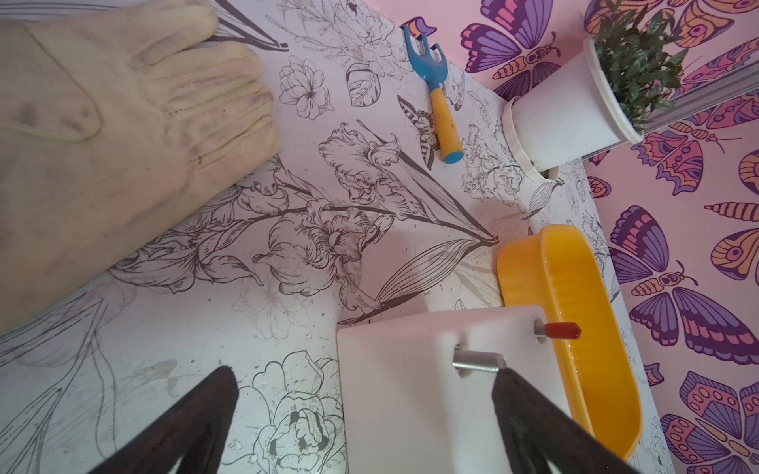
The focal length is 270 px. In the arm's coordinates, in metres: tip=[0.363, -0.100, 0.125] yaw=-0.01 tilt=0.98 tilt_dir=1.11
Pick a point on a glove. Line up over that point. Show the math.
Glove: at (103, 143)
Where the gripper would land: (277, 364)
Gap right in the image ~ -0.119 m
Gap up in the image ~ 0.118 m
Image right, in the arm's axes = (cos(yaw), sin(yaw)) = (cos(-0.01), sin(-0.01)) = (1.000, -0.010)
Image up, in the arm's axes = (-sin(yaw), cos(yaw)) = (0.010, 1.000)
Move = gap right * image right + gap up * image up = -0.119 * (1.000, -0.010) + 0.118 * (0.010, 1.000) = (-0.118, 0.119) m
Target = tip + move = (0.363, -0.100) + (-0.118, 0.119) = (0.245, 0.019) m
Length of the move = sqrt((-0.118)**2 + 0.119**2) = 0.168 m
Lined up before moving (within 0.02 m)? 0.168 >= 0.02, so no
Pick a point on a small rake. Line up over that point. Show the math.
Small rake: at (439, 107)
Where the gripper would land: (277, 364)
Gap right in the image ~ 0.175 m
Gap up in the image ~ 0.290 m
Image right, in the arm's axes = (cos(yaw), sin(yaw)) = (cos(-0.01), sin(-0.01)) = (1.000, -0.010)
Image up, in the arm's axes = (-sin(yaw), cos(yaw)) = (0.010, 1.000)
Move = gap right * image right + gap up * image up = 0.175 * (1.000, -0.010) + 0.290 * (0.010, 1.000) = (0.178, 0.288) m
Target = tip + move = (0.363, -0.100) + (0.178, 0.288) = (0.541, 0.188) m
Length of the move = sqrt(0.178**2 + 0.288**2) = 0.339 m
Lined up before moving (within 0.02 m)? 0.339 >= 0.02, so no
